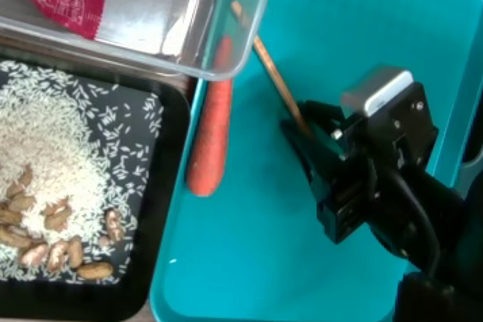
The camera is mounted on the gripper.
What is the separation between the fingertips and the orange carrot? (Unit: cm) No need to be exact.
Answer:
26
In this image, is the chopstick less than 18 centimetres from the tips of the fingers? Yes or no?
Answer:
no
